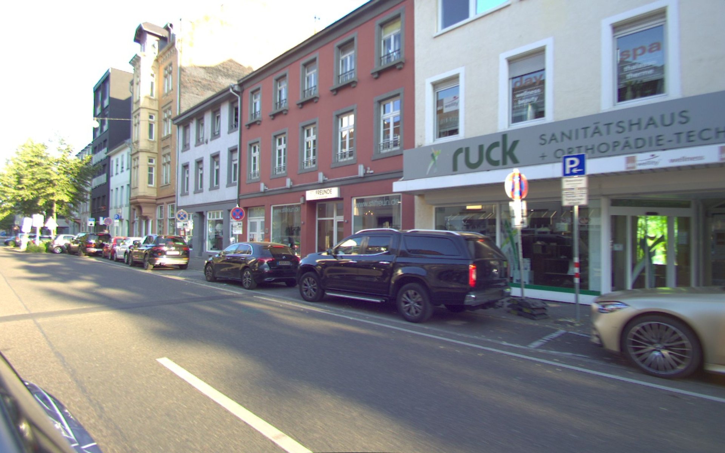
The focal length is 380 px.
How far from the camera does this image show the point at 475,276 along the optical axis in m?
6.50

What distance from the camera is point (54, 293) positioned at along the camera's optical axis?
9606mm

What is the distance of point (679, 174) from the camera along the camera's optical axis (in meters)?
7.31

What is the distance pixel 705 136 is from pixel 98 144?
179 feet

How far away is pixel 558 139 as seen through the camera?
7789 millimetres

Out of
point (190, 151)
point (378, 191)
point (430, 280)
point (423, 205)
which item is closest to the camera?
point (430, 280)

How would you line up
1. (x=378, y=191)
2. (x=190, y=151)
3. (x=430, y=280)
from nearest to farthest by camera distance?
1. (x=430, y=280)
2. (x=378, y=191)
3. (x=190, y=151)

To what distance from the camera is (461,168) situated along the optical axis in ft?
32.1

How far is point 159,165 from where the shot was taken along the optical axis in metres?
30.3

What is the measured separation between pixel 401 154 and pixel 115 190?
3875cm

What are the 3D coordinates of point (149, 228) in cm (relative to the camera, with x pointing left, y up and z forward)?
(1688, -22, 3067)

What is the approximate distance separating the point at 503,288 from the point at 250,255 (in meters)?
7.53

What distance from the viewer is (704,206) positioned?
1037cm

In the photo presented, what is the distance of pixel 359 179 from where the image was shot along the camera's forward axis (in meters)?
14.0

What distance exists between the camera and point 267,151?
62.0 ft

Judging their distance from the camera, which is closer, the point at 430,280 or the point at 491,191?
the point at 430,280

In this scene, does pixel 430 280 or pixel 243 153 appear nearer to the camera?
pixel 430 280

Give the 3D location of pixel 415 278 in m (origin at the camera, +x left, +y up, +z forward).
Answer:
(-1.16, -1.03, 7.45)

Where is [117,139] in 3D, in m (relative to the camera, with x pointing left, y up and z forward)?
(27.03, 9.46, 42.50)

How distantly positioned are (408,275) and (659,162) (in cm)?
500

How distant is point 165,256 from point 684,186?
1833cm

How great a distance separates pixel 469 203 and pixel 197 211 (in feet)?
64.0

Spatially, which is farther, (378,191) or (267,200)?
(267,200)
